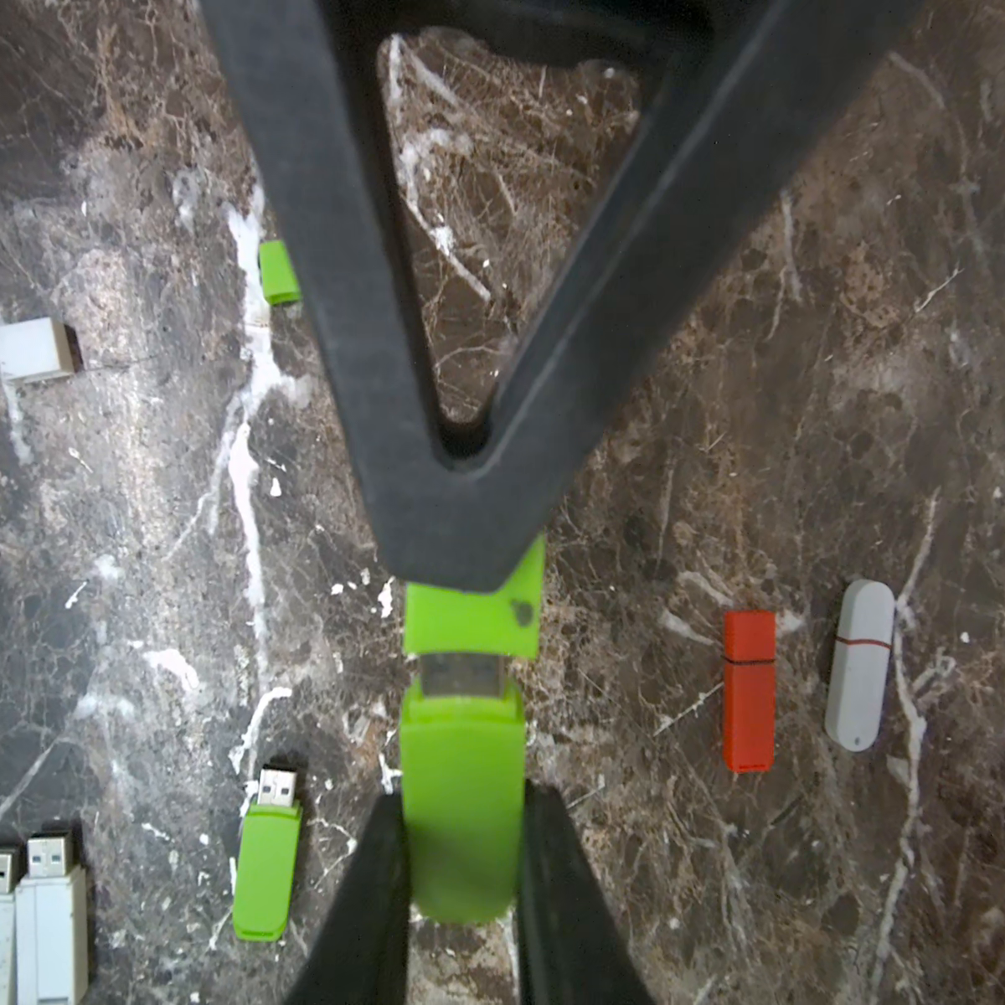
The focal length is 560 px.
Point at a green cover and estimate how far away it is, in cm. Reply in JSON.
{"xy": [474, 613], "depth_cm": 7.6}
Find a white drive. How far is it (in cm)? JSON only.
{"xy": [859, 665], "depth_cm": 21.1}
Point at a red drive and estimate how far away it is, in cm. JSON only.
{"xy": [749, 691], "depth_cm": 20.6}
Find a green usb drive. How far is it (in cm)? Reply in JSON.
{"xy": [463, 784], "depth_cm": 8.4}
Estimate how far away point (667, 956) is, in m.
0.22
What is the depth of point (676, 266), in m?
0.05
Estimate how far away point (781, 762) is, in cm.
21.8
